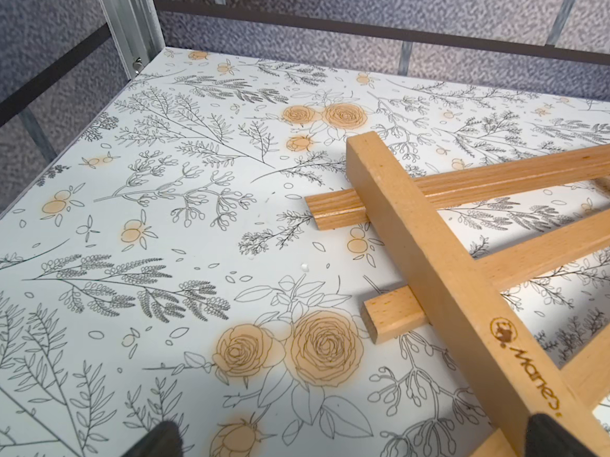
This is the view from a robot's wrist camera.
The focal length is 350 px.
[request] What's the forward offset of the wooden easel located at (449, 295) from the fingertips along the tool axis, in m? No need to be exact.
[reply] 0.06 m.
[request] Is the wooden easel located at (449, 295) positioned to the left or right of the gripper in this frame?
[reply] Right.
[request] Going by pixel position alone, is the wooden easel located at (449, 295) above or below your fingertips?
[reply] Above.
